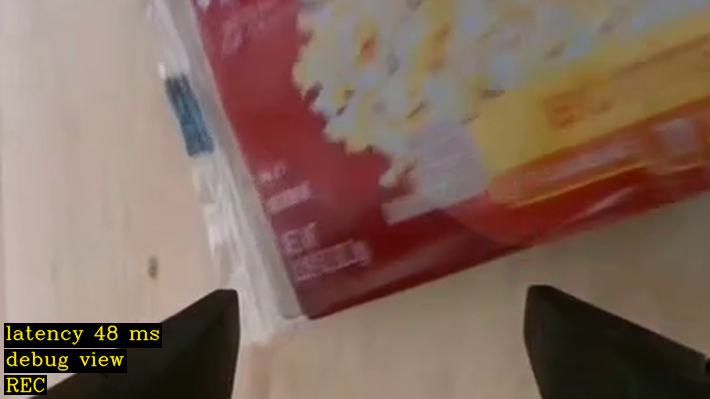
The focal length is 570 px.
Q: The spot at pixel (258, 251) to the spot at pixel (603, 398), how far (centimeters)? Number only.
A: 8.8
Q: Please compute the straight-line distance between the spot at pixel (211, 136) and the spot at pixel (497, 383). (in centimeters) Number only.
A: 9.1
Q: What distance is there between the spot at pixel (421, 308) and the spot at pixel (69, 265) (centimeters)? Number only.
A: 10.5
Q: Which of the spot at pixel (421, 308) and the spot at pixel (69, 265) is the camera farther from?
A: spot at pixel (69, 265)
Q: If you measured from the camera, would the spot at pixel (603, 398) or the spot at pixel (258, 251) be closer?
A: spot at pixel (603, 398)
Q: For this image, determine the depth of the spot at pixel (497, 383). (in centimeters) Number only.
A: 13.0
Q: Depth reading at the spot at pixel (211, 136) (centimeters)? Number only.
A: 14.5
